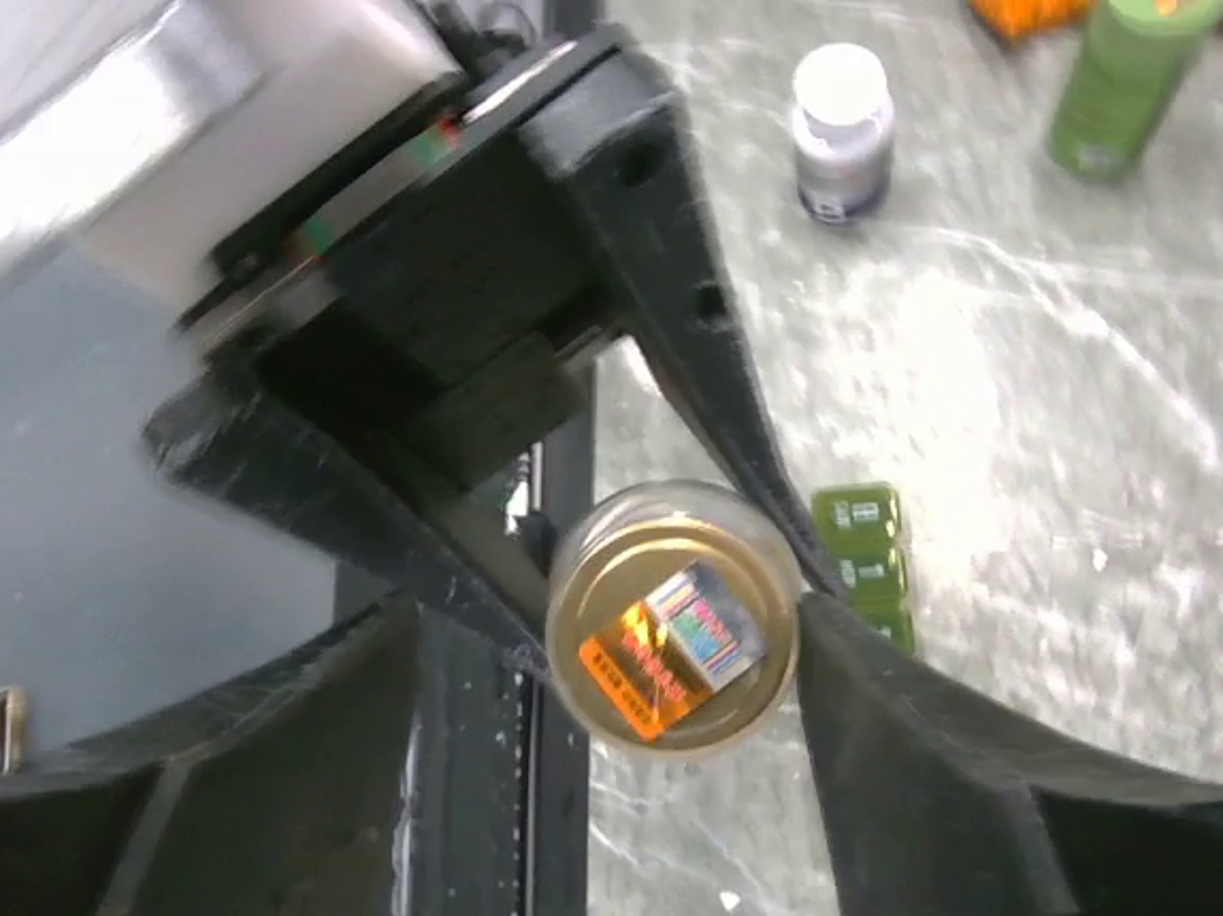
**Question:** For a two-finger grasp, how wide is the lid at x=838, y=79? Answer in a sentence.
**Answer:** Width-wise, the lid at x=838, y=79 comes in at 0.041 meters.

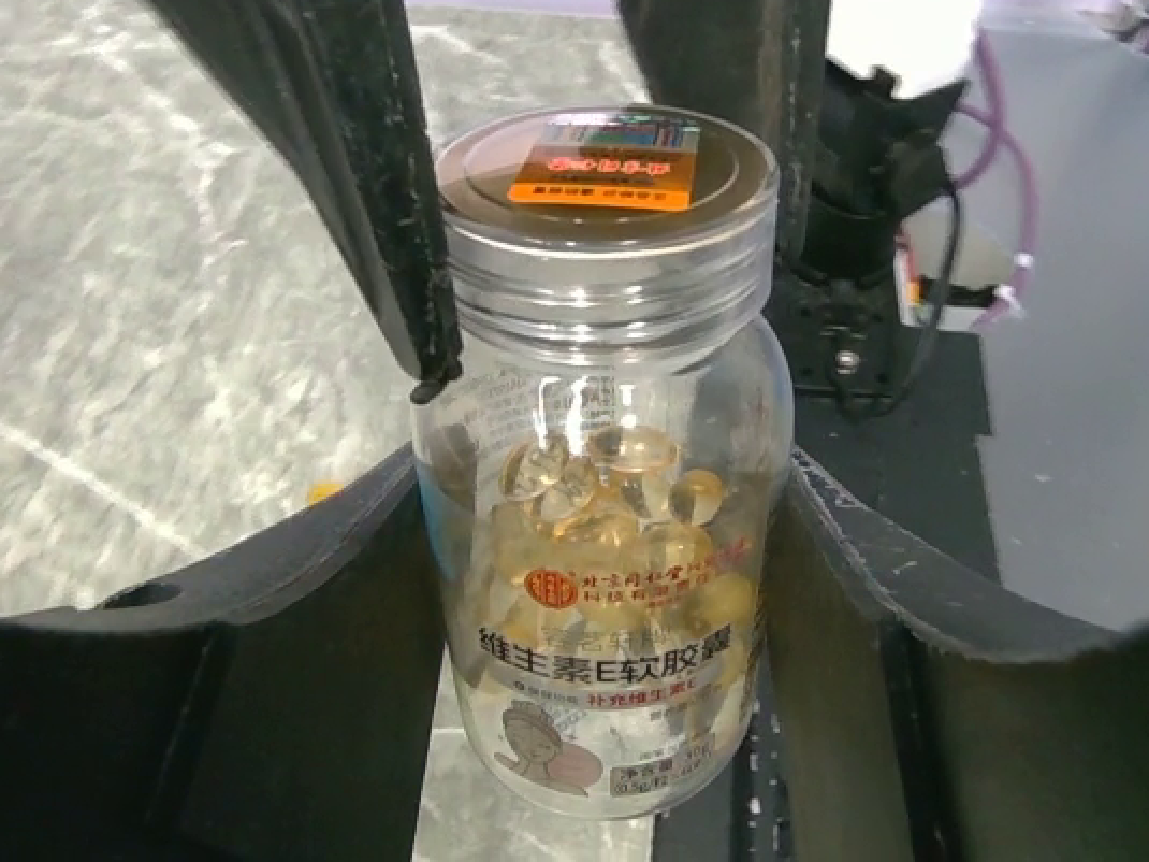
**Question:** For a two-finger grasp, how wide is the bottle at x=602, y=454? Answer in a sentence.
**Answer:** Width-wise, the bottle at x=602, y=454 comes in at 0.047 meters.

